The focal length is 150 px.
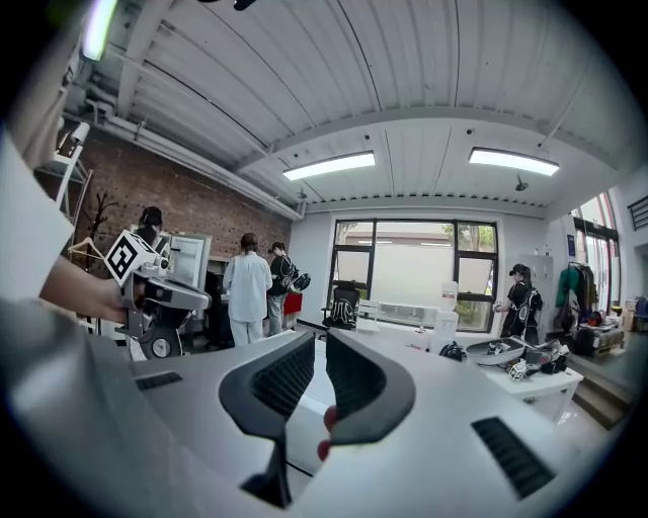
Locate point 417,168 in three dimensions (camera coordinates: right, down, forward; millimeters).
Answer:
(1345, -1293, 1837)

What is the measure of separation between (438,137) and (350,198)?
209.8cm

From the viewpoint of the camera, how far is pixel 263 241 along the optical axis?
3.152 m

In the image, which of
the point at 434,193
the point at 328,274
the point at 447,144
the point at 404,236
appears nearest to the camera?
the point at 447,144

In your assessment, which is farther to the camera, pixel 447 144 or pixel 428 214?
pixel 428 214

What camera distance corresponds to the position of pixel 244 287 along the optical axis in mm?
1369

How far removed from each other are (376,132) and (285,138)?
1.125 metres

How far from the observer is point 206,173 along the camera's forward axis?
1.783 metres

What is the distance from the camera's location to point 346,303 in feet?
8.347

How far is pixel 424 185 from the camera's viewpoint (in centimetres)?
220.2

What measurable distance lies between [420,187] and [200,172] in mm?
3560

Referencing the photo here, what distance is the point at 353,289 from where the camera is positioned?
287.8 centimetres

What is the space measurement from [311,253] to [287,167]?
1.978 meters

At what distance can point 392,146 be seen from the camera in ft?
5.116

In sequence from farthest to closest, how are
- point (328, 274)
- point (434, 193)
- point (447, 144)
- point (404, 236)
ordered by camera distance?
point (328, 274), point (404, 236), point (434, 193), point (447, 144)

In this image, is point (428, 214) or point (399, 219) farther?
point (399, 219)

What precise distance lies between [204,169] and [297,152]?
4.503 ft

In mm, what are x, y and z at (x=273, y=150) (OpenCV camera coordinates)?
(-674, -1414, 1719)

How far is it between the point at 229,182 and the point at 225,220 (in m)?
0.644

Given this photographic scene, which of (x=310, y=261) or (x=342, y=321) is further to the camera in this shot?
(x=310, y=261)

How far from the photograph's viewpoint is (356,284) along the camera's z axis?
3.287m

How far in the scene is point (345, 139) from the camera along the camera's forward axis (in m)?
1.581

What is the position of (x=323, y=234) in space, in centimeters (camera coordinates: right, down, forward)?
(-3.5, -54.4, 356.3)
